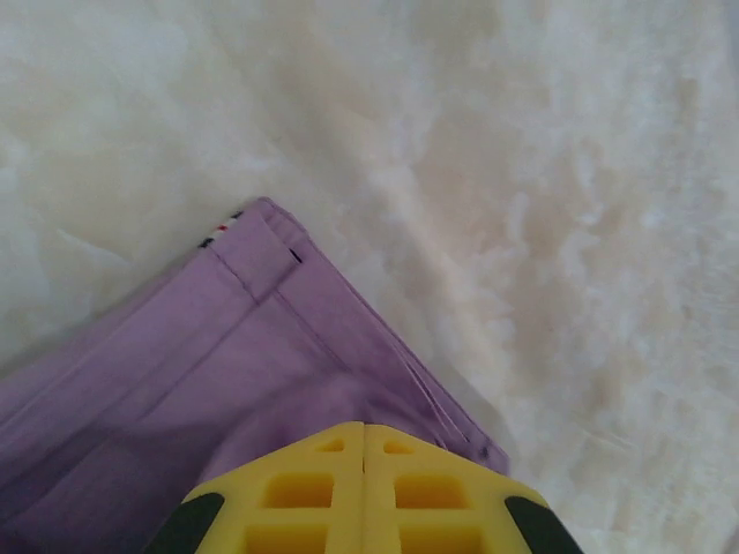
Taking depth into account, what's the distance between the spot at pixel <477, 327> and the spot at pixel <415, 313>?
Roughly 42 mm.
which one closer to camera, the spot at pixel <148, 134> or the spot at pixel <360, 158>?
That would be the spot at pixel <148, 134>.
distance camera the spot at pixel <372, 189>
I'd say 192 mm.
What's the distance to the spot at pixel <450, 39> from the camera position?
The depth is 197 mm.
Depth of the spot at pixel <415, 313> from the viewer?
It's about 215 mm away.
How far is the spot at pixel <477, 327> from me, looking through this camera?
The spot at pixel <477, 327> sits about 236 mm away.
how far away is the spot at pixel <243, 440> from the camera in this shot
I'd estimate 180 mm.
